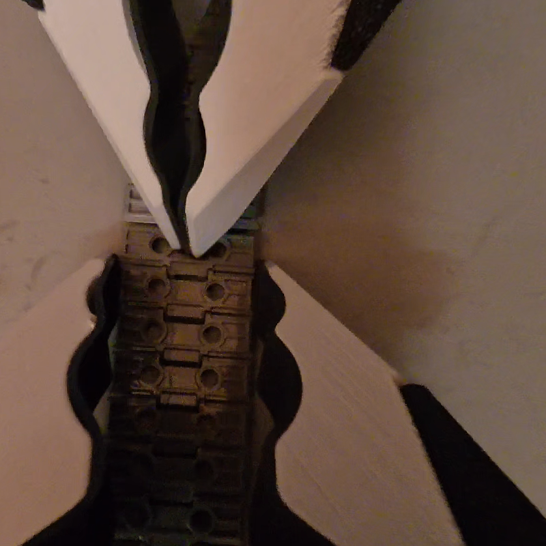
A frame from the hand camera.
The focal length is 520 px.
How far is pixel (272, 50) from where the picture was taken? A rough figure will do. 4 inches
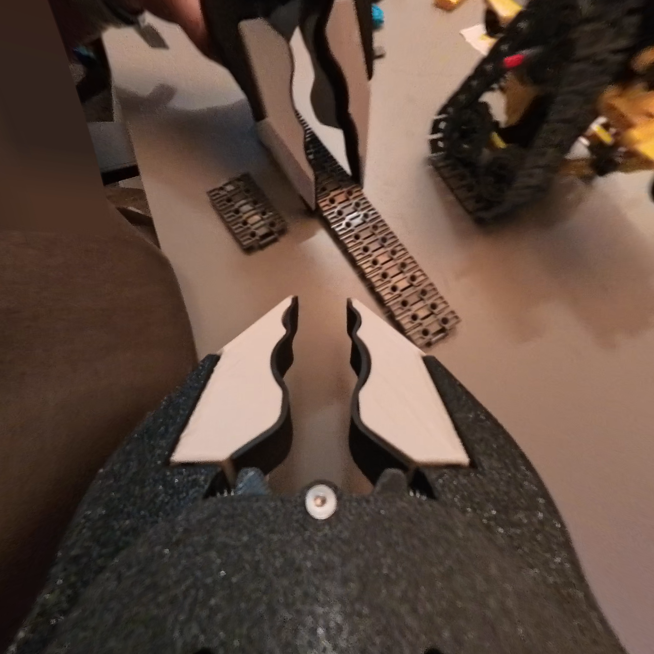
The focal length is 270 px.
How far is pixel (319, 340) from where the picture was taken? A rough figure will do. 7 inches
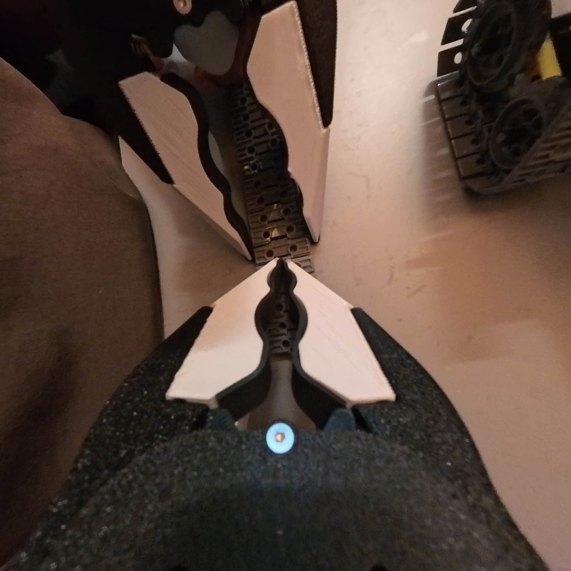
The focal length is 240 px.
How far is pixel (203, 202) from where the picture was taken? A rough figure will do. 5 inches
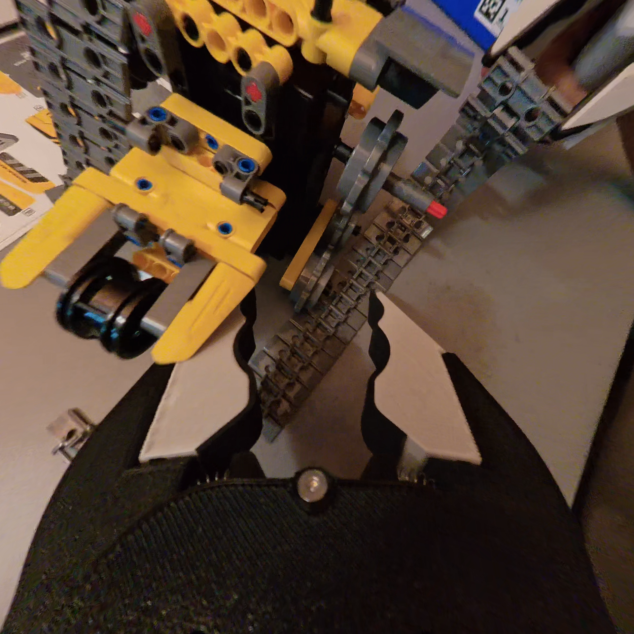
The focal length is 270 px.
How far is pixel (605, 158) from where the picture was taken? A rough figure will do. 12 inches
